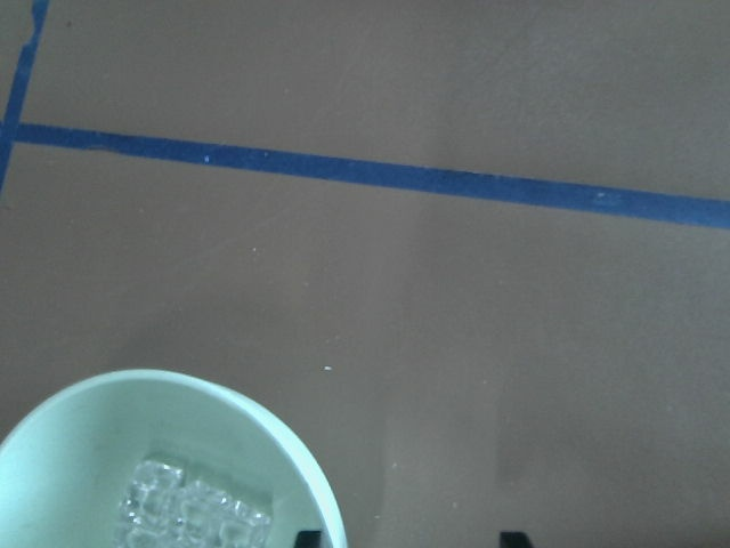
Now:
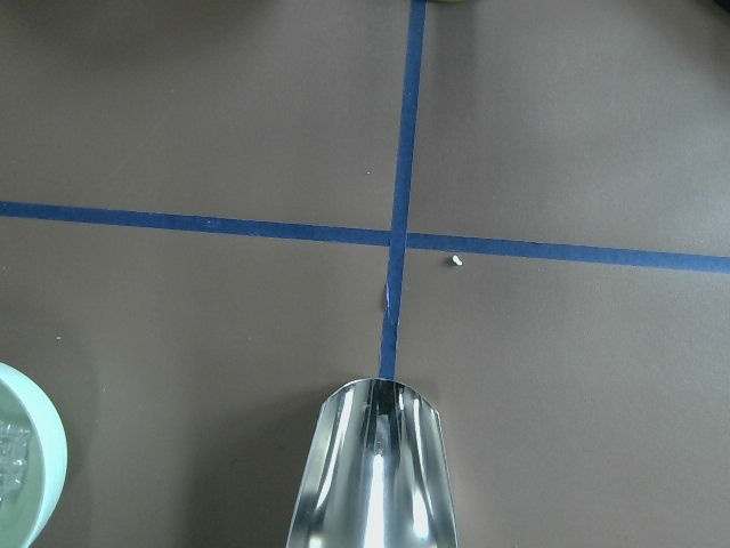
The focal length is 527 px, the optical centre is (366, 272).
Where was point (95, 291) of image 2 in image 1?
[393, 297]
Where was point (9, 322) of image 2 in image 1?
[254, 333]
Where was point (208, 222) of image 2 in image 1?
[599, 195]
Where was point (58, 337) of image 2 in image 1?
[327, 366]
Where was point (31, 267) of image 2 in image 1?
[295, 250]
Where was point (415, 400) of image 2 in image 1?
out of view
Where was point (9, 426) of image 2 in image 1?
[238, 504]
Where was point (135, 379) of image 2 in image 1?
[449, 456]
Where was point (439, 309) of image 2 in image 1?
out of view
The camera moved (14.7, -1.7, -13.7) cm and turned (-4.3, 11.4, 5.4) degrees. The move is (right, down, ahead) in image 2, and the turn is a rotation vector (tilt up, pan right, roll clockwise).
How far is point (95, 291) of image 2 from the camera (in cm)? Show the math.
Match in image 1: (393, 297)
Lens distortion: small
Corrected for the turn = (393, 297) rotated by (4.3, -11.4, -5.4) degrees = (288, 260)
Parallax in x = 288 - 95 = 193 px
Pixels from centre = 288 - 366 = -78 px
Depth = (focal length * move right - pixels from centre * move ahead) / parallax = (527 * 14.7 - (-78) * (-13.7)) / 193 = (7746.9 - 1068.6) / 193 = 6678.3 / 193 = 34.6 cm
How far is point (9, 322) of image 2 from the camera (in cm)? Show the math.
Match in image 1: (254, 333)
Lens distortion: small
Corrected for the turn = (254, 333) rotated by (4.3, -11.4, -5.4) degrees = (144, 312)
Parallax in x = 144 - 9 = 135 px
Pixels from centre = 144 - 366 = -222 px
Depth = (focal length * move right - pixels from centre * move ahead) / parallax = (527 * 14.7 - (-222) * (-13.7)) / 135 = (7746.9 - 3041.4) / 135 = 4705.5 / 135 = 34.9 cm
